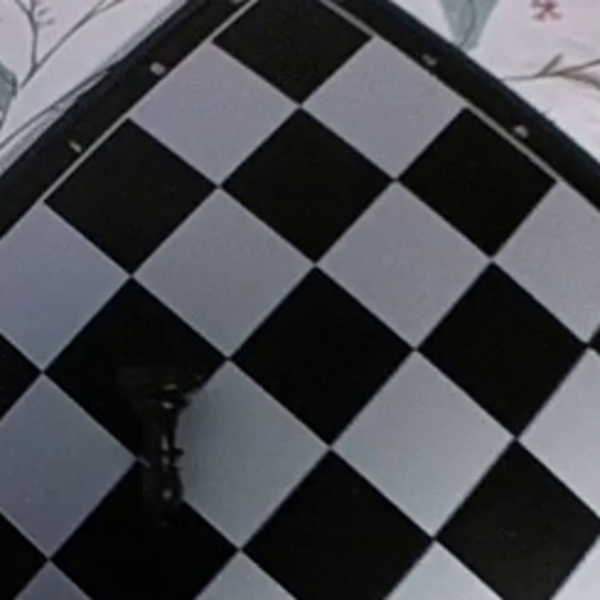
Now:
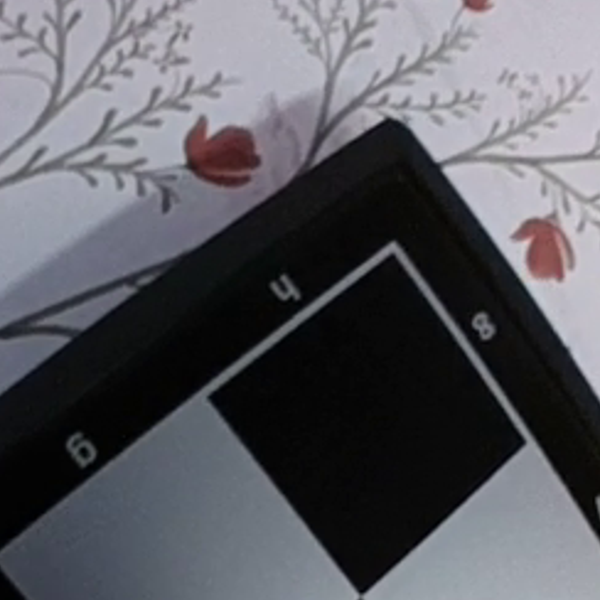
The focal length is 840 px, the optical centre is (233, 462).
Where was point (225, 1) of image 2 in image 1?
out of view
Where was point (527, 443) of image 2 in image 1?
[374, 38]
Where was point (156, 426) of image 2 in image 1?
[189, 56]
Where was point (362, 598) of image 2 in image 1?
[298, 107]
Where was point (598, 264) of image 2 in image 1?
out of view
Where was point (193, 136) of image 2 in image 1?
out of view
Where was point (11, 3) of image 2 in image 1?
out of view
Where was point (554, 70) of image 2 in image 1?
out of view
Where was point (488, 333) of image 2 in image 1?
out of view
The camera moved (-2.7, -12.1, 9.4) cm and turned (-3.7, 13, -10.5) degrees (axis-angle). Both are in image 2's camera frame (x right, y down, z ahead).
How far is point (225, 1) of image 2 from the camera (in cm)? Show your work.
Match in image 1: out of view, so can't triangulate
Depth ≈ 11.8 cm
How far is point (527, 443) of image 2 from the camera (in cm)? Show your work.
Match in image 1: (374, 38)
Lens distortion: too large to triangulate
Depth ≈ 10.9 cm
